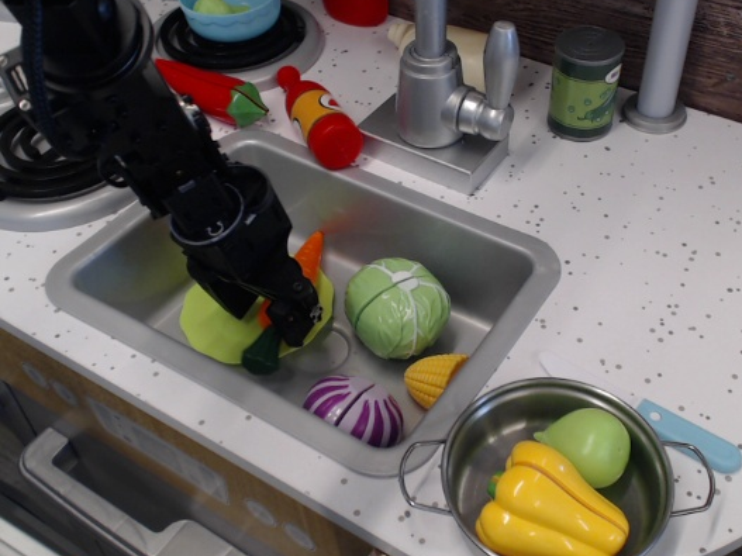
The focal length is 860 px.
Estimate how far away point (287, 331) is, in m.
0.504
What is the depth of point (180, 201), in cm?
42.6
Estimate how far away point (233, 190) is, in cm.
45.9
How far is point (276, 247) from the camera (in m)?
0.492
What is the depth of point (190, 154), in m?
0.432
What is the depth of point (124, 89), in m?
0.343
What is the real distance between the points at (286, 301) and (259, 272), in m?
0.022
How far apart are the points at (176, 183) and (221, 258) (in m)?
0.060
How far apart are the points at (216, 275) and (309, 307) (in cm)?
7.4
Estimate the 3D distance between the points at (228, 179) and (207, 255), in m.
0.055
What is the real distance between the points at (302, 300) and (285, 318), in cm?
1.6
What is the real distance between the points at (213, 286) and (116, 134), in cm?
17.3
